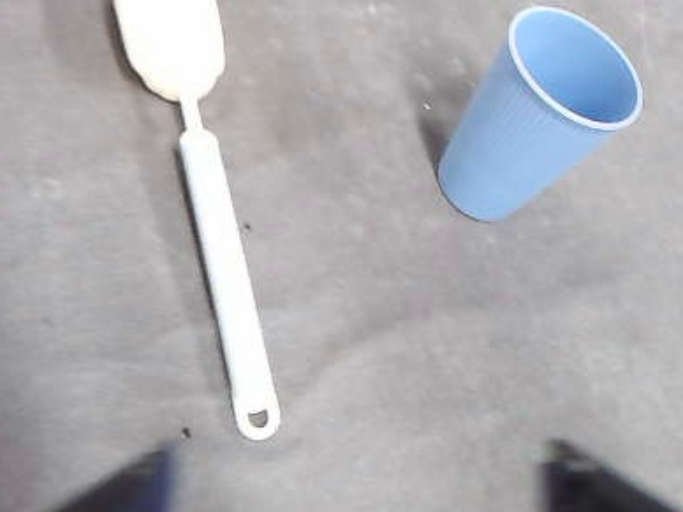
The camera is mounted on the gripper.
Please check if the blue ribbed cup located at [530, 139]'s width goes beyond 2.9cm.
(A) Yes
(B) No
A
